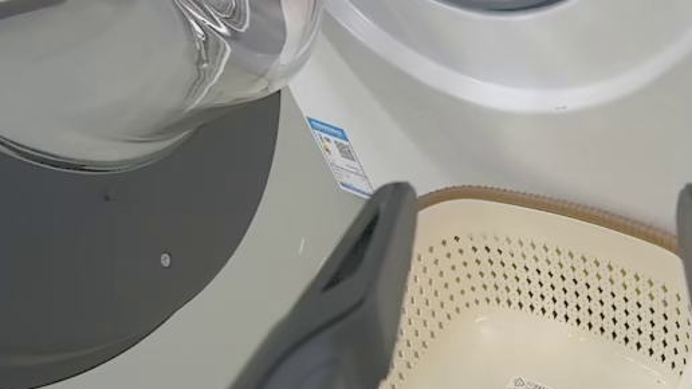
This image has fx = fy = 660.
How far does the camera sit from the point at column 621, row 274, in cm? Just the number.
48.7

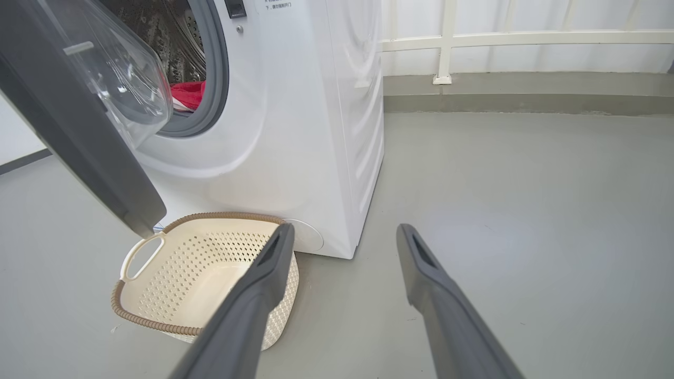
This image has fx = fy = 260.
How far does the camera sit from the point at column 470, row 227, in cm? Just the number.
55.4

